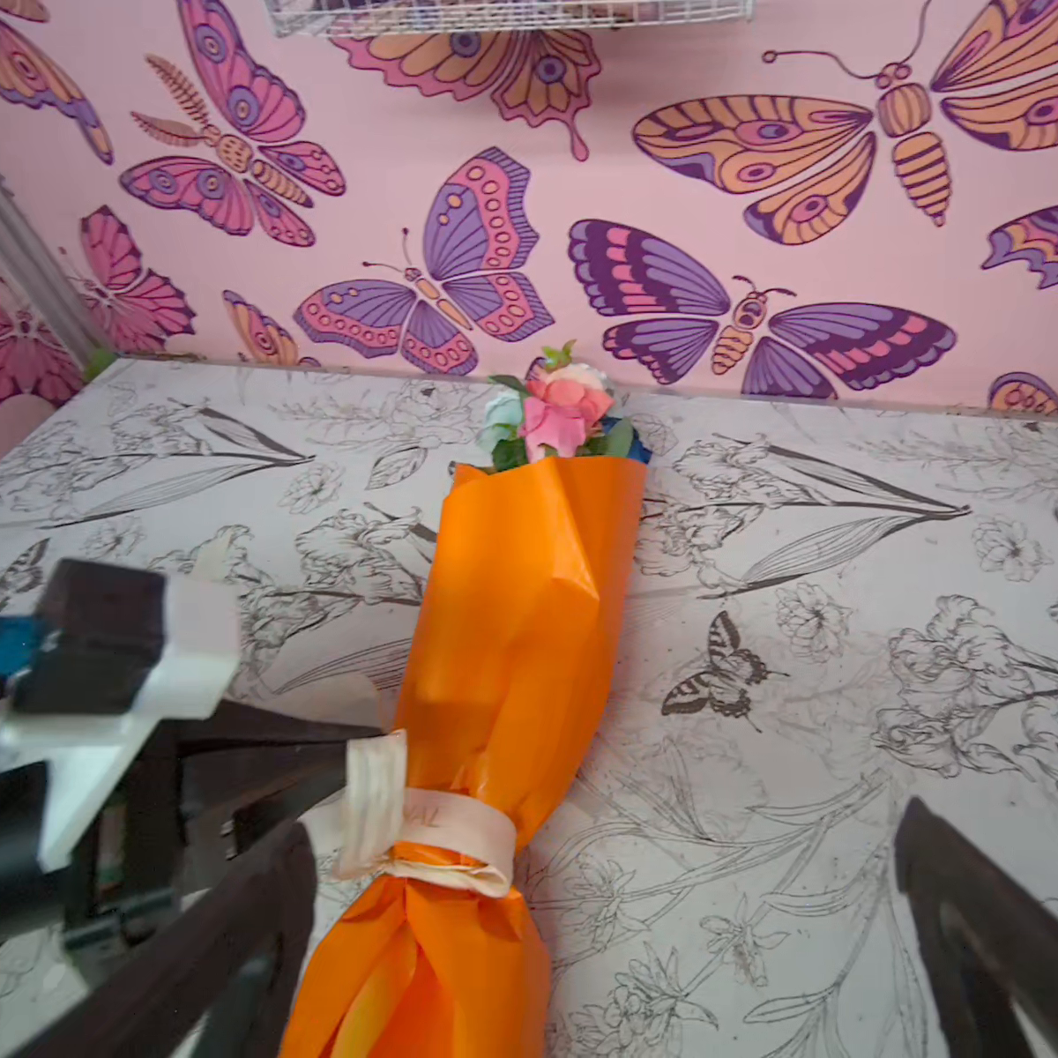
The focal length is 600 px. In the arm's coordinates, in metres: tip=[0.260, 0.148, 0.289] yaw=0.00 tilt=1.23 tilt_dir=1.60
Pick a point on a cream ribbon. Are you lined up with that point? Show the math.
Cream ribbon: at (389, 813)
Where the gripper would land if it went straight down: (648, 1040)
Error right in the image ~ -0.106 m
Error up in the image ~ 0.063 m
Image right, in the arm's axes = (cos(yaw), sin(yaw)) = (cos(0.00), sin(0.00)) = (1.000, 0.000)
Image up, in the arm's axes = (-sin(yaw), cos(yaw)) = (0.000, 1.000)
Move = error right * image right + error up * image up = -0.106 * (1.000, 0.000) + 0.063 * (0.000, 1.000) = (-0.106, 0.063) m
Goal = tip + move = (0.260, 0.148) + (-0.106, 0.063) = (0.154, 0.211) m
Length of the move = sqrt((-0.106)**2 + 0.063**2) = 0.123 m
Lined up (within 0.02 m)? 0.123 >= 0.02, so no
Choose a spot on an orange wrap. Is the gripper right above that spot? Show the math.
Orange wrap: at (430, 967)
Where the gripper would land if it went straight down: (648, 1040)
Error right in the image ~ -0.097 m
Error up in the image ~ 0.020 m
Image right, in the arm's axes = (cos(yaw), sin(yaw)) = (cos(0.00), sin(0.00)) = (1.000, 0.000)
Image up, in the arm's axes = (-sin(yaw), cos(yaw)) = (0.000, 1.000)
Move = error right * image right + error up * image up = -0.097 * (1.000, 0.000) + 0.020 * (0.000, 1.000) = (-0.097, 0.020) m
Goal = tip + move = (0.260, 0.148) + (-0.097, 0.020) = (0.163, 0.168) m
Length of the move = sqrt((-0.097)**2 + 0.020**2) = 0.099 m
Lined up (within 0.02 m)? 0.099 >= 0.02, so no
